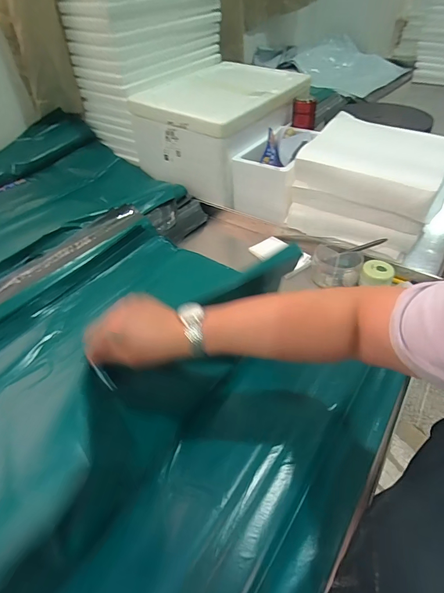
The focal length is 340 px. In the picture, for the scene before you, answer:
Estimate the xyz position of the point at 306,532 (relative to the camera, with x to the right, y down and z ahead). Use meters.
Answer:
(0.102, 0.283, 0.413)

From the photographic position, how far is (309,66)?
1.809 meters

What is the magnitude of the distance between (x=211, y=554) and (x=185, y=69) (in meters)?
1.081

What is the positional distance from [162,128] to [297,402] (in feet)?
2.375

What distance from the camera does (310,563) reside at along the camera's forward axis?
395 mm

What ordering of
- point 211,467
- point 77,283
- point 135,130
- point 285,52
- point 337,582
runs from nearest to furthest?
1. point 337,582
2. point 211,467
3. point 77,283
4. point 135,130
5. point 285,52

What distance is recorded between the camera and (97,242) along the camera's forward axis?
0.728m

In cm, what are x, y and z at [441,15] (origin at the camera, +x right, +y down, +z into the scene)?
(91.3, -116.6, 138.8)

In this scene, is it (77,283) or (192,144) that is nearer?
(77,283)

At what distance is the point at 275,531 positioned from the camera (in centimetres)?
41.6

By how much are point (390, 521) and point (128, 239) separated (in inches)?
26.12

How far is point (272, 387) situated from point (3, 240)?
2.288 feet

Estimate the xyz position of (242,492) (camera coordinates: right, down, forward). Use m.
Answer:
(0.026, 0.255, 0.448)

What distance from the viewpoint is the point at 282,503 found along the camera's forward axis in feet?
1.442

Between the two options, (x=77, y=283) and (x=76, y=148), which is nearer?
(x=77, y=283)

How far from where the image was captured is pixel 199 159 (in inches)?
33.36

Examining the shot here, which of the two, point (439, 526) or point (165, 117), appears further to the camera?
point (165, 117)

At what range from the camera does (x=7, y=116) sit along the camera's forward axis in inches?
37.70

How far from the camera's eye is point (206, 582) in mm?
390

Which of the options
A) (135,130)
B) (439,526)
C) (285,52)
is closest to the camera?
(439,526)

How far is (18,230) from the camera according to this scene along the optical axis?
0.813 metres

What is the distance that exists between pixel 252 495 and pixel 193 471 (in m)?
0.084

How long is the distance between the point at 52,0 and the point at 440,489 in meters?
1.219
